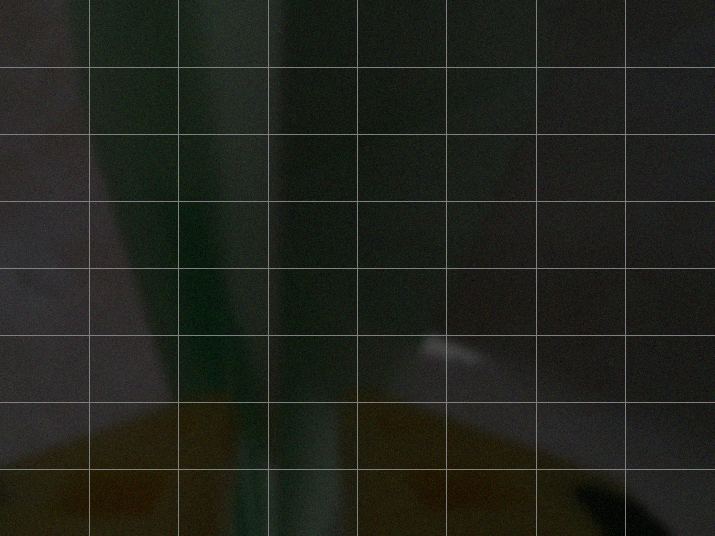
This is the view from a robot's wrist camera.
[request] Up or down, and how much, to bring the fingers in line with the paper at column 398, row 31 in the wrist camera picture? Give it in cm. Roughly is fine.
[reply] Move 5 centimeters up.
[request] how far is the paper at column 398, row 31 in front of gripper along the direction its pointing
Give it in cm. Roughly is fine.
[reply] It's 3 centimeters.
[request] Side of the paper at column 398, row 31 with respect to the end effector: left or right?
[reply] Right, no doubt.
